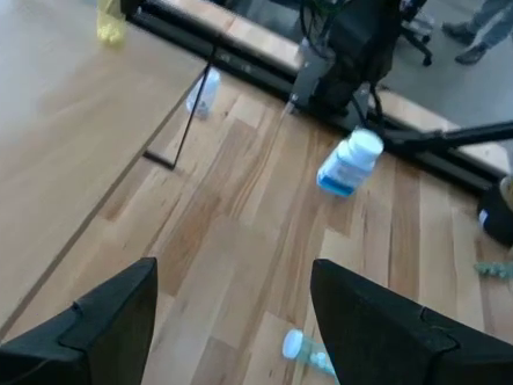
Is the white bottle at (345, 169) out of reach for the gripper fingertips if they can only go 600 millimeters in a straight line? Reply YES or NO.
NO
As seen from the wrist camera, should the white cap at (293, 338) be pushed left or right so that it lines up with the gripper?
Left
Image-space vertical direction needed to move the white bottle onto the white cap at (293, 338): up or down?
Down
